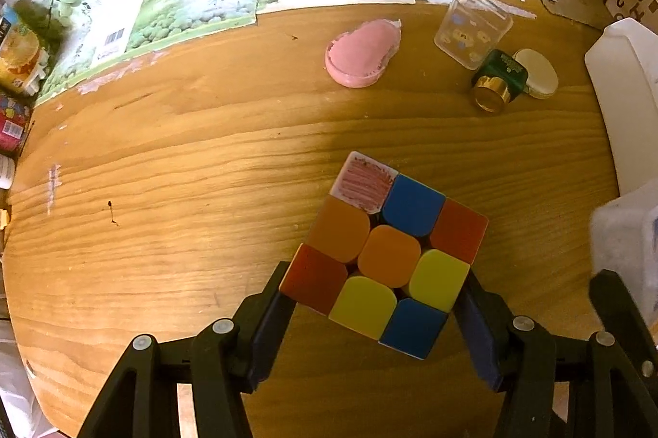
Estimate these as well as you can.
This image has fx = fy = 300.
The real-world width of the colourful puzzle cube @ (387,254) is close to 5 centimeters.
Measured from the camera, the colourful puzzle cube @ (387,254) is 9 centimeters away.
